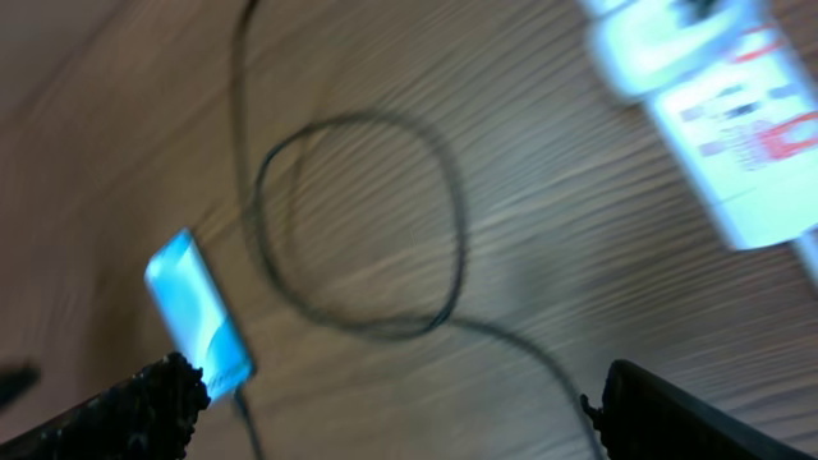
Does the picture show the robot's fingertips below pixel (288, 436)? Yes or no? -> No
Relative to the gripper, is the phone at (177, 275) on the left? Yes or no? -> Yes
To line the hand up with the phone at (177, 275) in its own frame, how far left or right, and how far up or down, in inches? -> 9.1 left and 5.6 down
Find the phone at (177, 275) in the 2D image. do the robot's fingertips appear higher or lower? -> Lower
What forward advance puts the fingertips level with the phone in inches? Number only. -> 11.1
